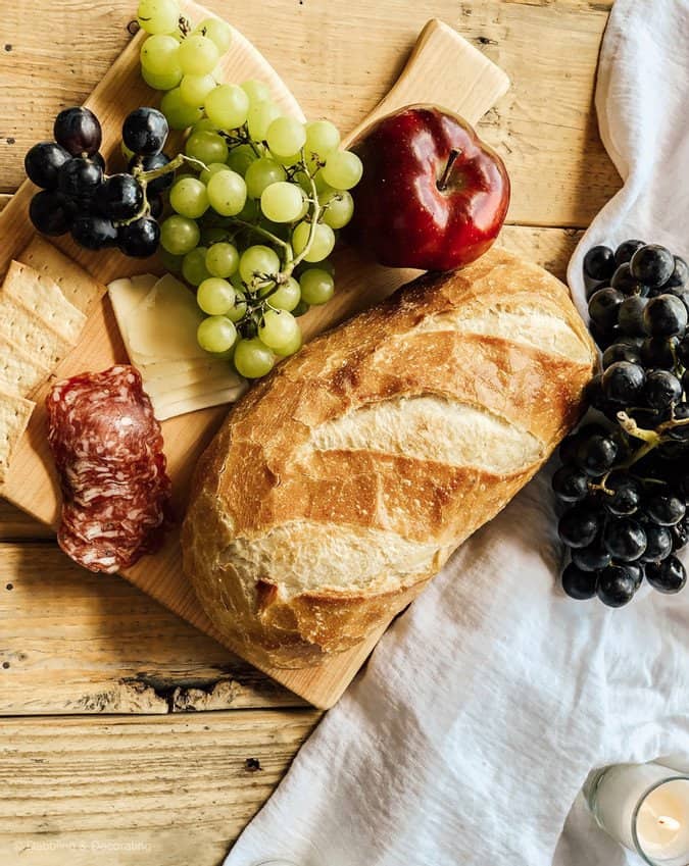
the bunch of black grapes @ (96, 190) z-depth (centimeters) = 65.0
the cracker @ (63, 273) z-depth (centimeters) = 69.6
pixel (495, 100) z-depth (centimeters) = 75.9
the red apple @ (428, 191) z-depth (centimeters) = 67.9
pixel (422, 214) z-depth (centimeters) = 67.8
